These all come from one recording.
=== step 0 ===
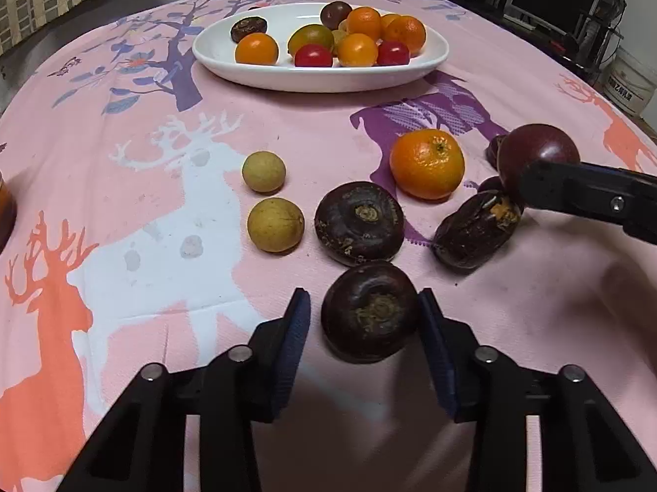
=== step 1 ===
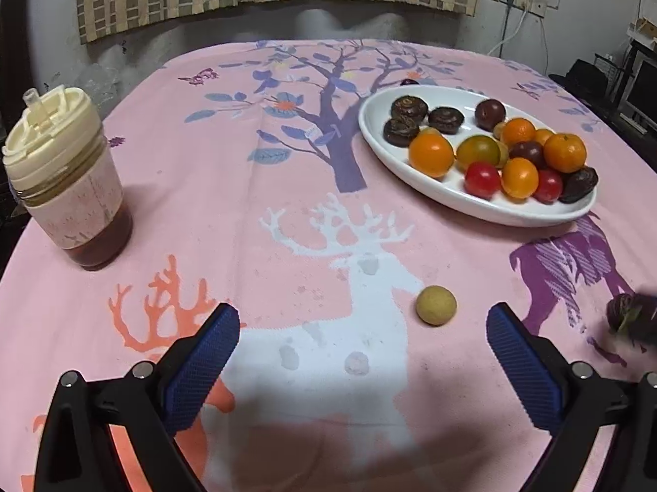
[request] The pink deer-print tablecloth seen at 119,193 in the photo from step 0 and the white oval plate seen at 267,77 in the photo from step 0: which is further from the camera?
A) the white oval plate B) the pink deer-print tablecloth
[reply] A)
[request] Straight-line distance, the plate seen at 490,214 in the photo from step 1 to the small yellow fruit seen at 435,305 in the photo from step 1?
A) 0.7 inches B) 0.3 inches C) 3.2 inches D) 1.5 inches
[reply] C)
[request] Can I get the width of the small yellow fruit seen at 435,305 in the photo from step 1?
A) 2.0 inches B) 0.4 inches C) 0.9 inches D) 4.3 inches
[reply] C)
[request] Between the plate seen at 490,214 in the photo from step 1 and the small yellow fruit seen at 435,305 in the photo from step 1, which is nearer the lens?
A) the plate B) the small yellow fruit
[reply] B)
